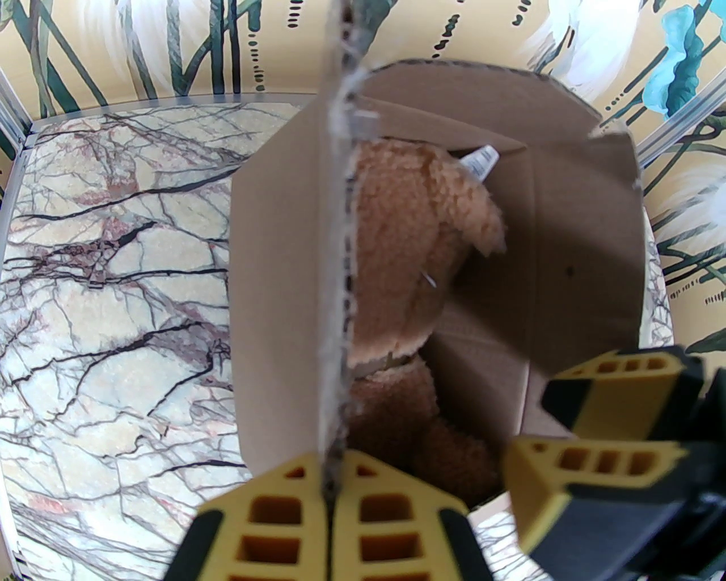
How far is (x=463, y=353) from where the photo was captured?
0.231 metres

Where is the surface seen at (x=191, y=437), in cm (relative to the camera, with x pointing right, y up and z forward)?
(-13.5, -15.6, 33.1)

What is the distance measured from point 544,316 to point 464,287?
59 mm

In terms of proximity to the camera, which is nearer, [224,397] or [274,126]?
[224,397]

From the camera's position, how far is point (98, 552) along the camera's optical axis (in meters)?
0.265

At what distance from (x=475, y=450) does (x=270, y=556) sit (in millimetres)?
167

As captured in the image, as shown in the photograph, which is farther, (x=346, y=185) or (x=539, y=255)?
(x=539, y=255)

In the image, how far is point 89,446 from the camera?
30.5cm

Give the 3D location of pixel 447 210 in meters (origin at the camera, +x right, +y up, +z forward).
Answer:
(0.054, 0.031, 0.166)

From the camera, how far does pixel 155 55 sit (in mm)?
373

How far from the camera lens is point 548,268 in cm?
17.8

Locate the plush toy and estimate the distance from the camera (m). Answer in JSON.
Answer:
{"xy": [407, 243], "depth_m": 0.172}

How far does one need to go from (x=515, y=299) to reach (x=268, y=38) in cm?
39.7

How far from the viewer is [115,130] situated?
41.0 cm

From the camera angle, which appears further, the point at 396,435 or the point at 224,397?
the point at 224,397

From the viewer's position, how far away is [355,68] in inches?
2.41

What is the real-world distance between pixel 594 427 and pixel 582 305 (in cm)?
7.1

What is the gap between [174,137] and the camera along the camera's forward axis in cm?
42.0
